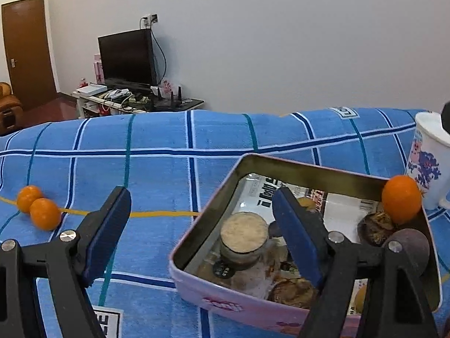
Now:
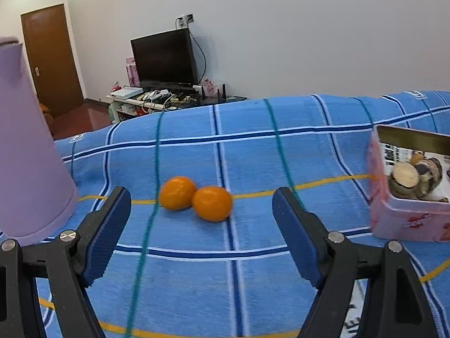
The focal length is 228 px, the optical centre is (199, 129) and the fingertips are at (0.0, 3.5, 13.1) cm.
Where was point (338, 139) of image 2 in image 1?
[199, 166]
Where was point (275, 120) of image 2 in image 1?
[130, 139]
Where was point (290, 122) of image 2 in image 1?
[148, 141]
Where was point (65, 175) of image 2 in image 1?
out of view
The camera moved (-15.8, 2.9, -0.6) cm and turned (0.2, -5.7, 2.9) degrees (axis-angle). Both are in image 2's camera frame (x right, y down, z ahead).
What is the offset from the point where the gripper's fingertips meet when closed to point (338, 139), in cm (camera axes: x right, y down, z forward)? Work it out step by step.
In image 1: (199, 166)
Lens distortion: too large to triangulate
Depth by eye ~ 26.4 cm
Right of the camera ~ 18.6 cm
Down from the camera ~ 1.4 cm
Offset = (right, down, depth) - fingertips = (18.6, 1.4, 26.4) - (0.0, 3.5, 13.1) = (18.6, -2.1, 13.3) cm
Is that point where the fingertips would close? no
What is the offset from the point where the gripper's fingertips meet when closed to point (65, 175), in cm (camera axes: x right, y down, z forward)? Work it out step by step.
In image 1: out of view, so can't triangulate
Depth by eye ~ 25.6 cm
Right of the camera ~ -17.5 cm
Down from the camera ~ 6.0 cm
Offset = (right, down, depth) - fingertips = (-17.5, 6.0, 25.6) - (0.0, 3.5, 13.1) = (-17.5, 2.5, 12.5) cm
Is that point where the fingertips would close? no
